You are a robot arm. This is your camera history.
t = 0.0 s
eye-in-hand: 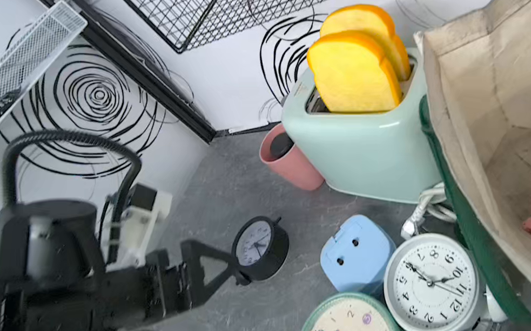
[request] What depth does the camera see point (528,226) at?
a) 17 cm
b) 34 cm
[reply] b
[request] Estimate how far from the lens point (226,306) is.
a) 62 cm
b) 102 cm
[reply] a
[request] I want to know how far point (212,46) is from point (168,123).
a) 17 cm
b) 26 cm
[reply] b
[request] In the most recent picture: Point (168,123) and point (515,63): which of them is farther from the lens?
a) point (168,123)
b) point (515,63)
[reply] a
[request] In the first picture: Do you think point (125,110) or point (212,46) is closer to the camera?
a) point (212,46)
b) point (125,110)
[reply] a
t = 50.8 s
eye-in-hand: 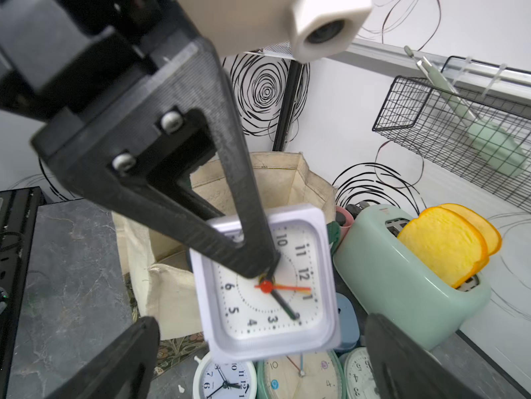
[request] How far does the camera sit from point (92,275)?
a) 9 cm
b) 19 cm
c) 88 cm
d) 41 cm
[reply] d
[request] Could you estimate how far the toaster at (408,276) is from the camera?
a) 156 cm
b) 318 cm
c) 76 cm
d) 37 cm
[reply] d
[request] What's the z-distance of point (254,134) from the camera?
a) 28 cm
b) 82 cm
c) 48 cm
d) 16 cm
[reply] b
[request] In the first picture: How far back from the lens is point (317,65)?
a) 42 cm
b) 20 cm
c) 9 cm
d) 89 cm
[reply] a
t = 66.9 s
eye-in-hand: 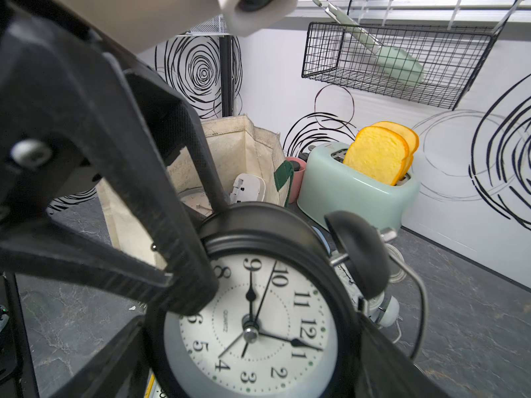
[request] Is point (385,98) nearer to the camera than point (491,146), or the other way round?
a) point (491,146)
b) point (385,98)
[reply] a
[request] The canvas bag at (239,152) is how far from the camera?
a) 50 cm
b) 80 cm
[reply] a
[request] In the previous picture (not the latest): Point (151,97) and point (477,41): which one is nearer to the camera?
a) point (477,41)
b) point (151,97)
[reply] b
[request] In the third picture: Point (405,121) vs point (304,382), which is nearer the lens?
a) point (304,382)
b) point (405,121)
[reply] a
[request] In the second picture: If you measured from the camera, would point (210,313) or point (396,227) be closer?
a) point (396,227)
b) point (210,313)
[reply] b
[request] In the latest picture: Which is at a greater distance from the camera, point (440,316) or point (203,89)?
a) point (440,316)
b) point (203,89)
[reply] b
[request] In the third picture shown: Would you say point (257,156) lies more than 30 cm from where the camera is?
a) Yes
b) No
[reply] a
